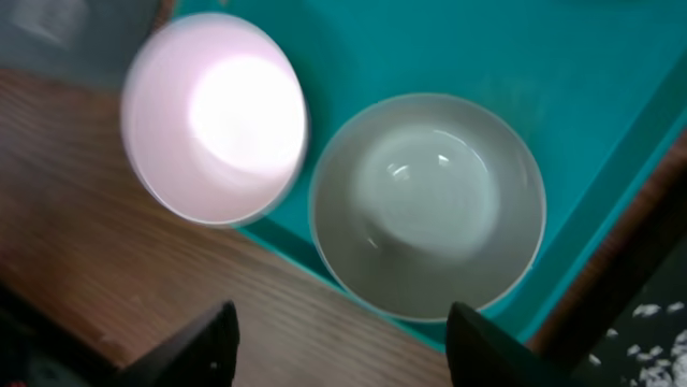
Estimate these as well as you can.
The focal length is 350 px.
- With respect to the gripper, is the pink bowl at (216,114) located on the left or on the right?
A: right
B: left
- B
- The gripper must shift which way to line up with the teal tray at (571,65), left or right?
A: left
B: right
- B
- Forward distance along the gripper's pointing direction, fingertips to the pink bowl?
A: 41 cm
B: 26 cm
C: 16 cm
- C
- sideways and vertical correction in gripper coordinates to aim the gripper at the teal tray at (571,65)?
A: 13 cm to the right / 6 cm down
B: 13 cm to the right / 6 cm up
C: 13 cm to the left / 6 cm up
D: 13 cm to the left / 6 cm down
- B
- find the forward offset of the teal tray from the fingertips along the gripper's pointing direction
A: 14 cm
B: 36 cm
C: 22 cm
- A
